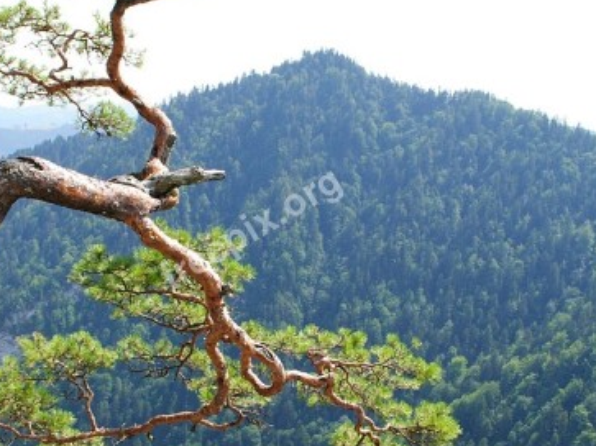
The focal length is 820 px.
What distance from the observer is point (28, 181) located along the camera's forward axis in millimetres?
5763

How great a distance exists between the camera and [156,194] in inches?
265

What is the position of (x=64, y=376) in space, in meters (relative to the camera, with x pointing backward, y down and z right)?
(-8.53, 1.61, -2.45)

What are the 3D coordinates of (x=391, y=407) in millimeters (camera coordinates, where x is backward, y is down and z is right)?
(-8301, 1892, 955)

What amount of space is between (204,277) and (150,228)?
61cm

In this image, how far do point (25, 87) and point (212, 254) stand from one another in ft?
7.85

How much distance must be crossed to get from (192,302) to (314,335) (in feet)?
5.11

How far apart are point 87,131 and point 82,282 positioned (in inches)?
61.5

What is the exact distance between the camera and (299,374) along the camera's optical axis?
7400 millimetres

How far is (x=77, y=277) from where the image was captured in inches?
298

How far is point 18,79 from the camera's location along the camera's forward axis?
785 centimetres

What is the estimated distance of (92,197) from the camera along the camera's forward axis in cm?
598

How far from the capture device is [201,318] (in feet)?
25.5

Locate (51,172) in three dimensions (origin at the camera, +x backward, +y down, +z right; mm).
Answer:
(-5854, -347, -1742)

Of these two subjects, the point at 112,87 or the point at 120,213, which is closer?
the point at 120,213

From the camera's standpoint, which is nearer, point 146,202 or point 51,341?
point 146,202

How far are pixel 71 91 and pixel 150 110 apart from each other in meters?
0.95

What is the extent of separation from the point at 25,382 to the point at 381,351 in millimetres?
3557

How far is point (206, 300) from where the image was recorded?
23.1 feet

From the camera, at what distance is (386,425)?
8311mm

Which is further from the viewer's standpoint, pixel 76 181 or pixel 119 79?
pixel 119 79
